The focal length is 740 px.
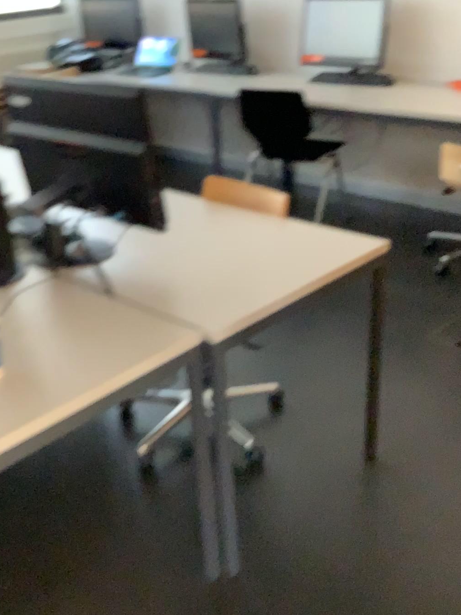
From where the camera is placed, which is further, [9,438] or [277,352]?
[277,352]

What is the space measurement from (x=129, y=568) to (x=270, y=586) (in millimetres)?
382

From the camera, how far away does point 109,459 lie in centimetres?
242

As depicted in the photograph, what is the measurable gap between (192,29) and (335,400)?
3.11 m

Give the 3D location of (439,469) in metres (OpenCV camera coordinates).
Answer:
(0.65, 0.50, 2.31)

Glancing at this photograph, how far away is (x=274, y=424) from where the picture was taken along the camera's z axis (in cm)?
256

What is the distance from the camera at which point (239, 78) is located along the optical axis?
15.5ft

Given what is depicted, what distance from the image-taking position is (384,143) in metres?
4.62

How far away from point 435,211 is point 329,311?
1410mm

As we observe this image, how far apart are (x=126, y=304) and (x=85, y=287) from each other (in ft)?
0.55

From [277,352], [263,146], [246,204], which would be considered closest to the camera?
[246,204]

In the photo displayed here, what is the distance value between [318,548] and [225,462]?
406mm

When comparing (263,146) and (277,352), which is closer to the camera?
(277,352)

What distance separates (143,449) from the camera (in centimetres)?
241

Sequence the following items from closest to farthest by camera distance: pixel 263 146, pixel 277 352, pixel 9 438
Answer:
pixel 9 438 < pixel 277 352 < pixel 263 146

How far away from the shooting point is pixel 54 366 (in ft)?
5.02

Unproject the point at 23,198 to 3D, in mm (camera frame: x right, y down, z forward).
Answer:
(-491, -259, 1749)

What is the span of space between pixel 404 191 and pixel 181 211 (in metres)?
2.52

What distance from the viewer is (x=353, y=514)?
7.04 feet

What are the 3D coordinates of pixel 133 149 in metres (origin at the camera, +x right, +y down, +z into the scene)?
(-0.25, -0.41, 1.93)

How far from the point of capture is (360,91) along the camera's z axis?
4086mm

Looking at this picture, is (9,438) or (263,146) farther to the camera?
(263,146)

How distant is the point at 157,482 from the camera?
7.58 ft
